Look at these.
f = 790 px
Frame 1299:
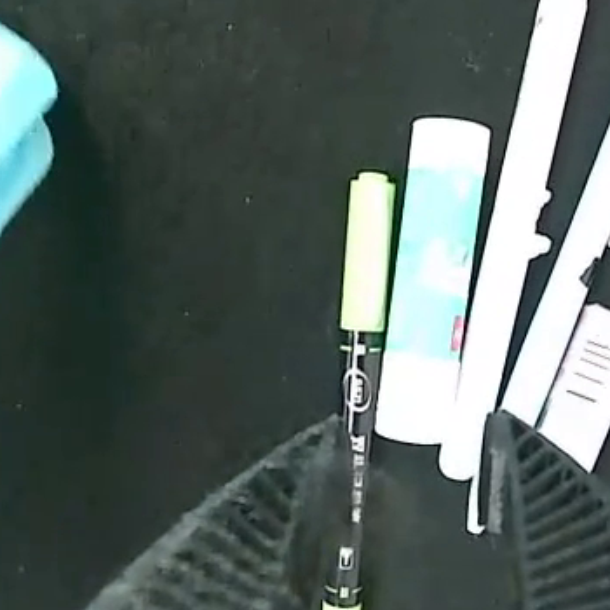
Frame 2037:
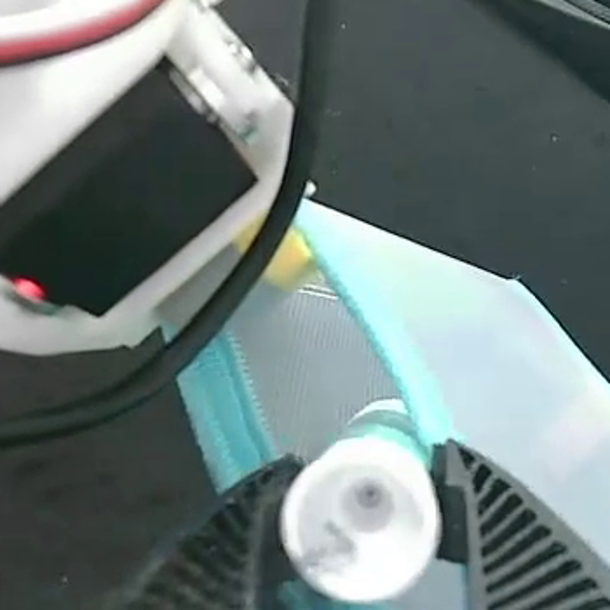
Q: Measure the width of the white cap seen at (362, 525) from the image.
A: Roughly 22 mm
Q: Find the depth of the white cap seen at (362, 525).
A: Roughly 115 mm
